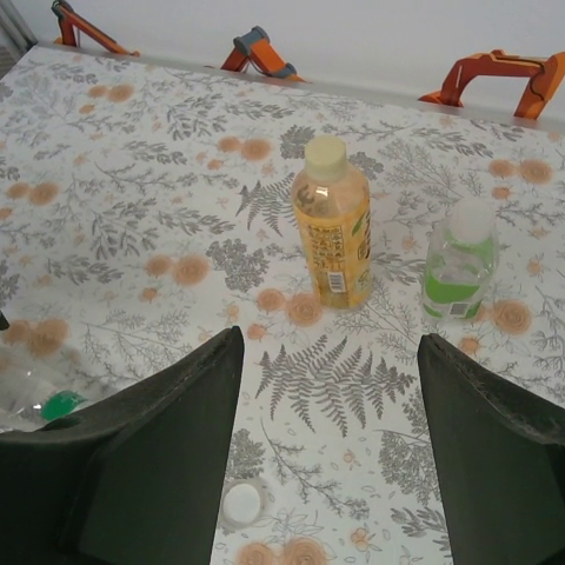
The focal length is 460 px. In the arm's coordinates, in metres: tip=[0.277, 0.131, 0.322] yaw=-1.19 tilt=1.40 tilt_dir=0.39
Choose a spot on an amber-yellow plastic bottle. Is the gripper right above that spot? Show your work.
Amber-yellow plastic bottle: at (331, 236)
Going straight down, the gripper lands at: (366, 475)
Error right in the picture ~ -0.017 m
Error up in the picture ~ 0.157 m
Picture right, in the arm's axes = (cos(yaw), sin(yaw)) = (cos(-1.19), sin(-1.19)) = (0.372, -0.928)
Picture up, in the arm's axes = (-sin(yaw), cos(yaw)) = (0.928, 0.372)
Move = error right * picture right + error up * picture up = -0.017 * (0.372, -0.928) + 0.157 * (0.928, 0.372) = (0.139, 0.074) m
New position = tip + move = (0.277, 0.131) + (0.139, 0.074) = (0.416, 0.205) m
Distance to move = sqrt(0.139**2 + 0.074**2) = 0.157 m
Lined up (within 0.02 m)? 0.157 >= 0.02, so no
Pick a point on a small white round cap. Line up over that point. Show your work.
Small white round cap: at (240, 504)
Going straight down, the gripper lands at: (366, 475)
Error right in the picture ~ -0.114 m
Error up in the picture ~ -0.023 m
Picture right, in the arm's axes = (cos(yaw), sin(yaw)) = (cos(-1.19), sin(-1.19)) = (0.372, -0.928)
Picture up, in the arm's axes = (-sin(yaw), cos(yaw)) = (0.928, 0.372)
Move = error right * picture right + error up * picture up = -0.114 * (0.372, -0.928) + (-0.023) * (0.928, 0.372) = (-0.064, 0.097) m
New position = tip + move = (0.277, 0.131) + (-0.064, 0.097) = (0.213, 0.228) m
Distance to move = sqrt((-0.064)**2 + 0.097**2) = 0.116 m
Lined up to begin with (within 0.02 m)? 0.116 >= 0.02, so no
